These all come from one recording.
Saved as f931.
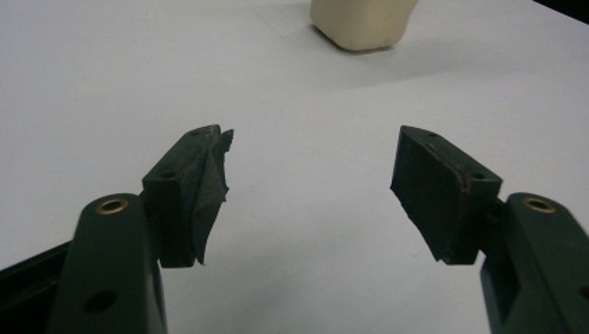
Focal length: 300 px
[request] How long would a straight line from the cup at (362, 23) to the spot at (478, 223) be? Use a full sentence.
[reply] The Euclidean distance from the cup at (362, 23) to the spot at (478, 223) measures 9.4 in.
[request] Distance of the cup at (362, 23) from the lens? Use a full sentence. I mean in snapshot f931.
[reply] Relative to the camera, the cup at (362, 23) sits at a depth of 10.6 in.
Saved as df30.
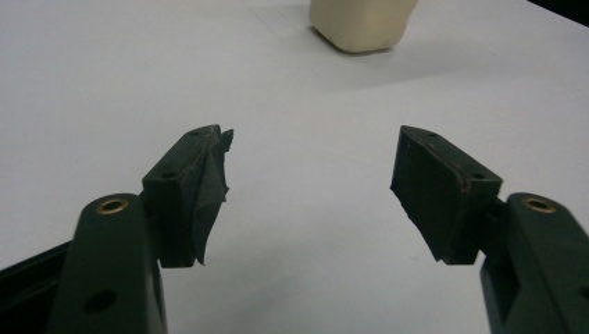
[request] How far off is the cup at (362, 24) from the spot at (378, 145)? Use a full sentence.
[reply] The actual distance between the spot at (378, 145) and the cup at (362, 24) is close to 5.0 in.
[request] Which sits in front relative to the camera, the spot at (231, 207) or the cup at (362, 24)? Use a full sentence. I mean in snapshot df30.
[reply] Weighing the spot at (231, 207) against the cup at (362, 24) for camera distance, the nearer is the spot at (231, 207).
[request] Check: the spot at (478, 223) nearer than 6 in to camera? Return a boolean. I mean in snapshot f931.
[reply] True
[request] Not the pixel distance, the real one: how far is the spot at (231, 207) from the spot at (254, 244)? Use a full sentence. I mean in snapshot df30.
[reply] The segment joining the spot at (231, 207) and the spot at (254, 244) has a length of 1.0 in.
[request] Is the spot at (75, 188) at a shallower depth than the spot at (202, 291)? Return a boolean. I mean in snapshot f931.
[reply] False
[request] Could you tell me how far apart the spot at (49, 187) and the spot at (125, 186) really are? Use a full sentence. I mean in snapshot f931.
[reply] From the spot at (49, 187) to the spot at (125, 186) it is 1.4 in.
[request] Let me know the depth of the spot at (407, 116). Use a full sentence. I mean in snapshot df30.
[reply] The camera sees the spot at (407, 116) at a depth of 9.5 in.
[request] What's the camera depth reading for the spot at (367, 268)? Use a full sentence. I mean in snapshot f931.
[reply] The camera sees the spot at (367, 268) at a depth of 5.8 in.
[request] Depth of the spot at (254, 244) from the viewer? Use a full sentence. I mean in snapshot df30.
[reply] From where the picture was taken, the spot at (254, 244) is about 5.8 in away.
